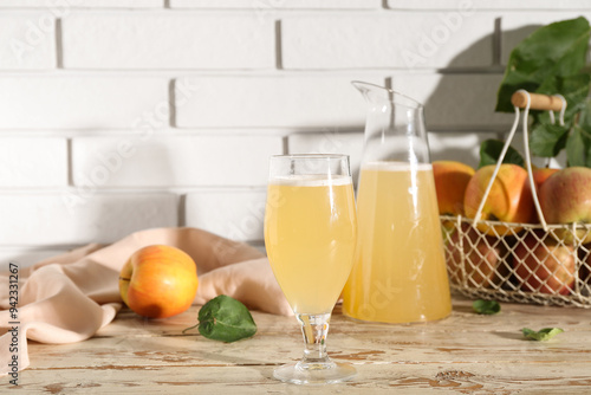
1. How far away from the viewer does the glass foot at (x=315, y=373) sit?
79.5cm
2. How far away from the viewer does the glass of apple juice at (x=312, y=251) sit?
80.0cm
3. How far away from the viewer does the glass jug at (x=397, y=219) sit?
94.5cm
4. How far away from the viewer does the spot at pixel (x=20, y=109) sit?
117.2cm
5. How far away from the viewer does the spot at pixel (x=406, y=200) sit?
94.3cm
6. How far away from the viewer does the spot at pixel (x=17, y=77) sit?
116.9cm
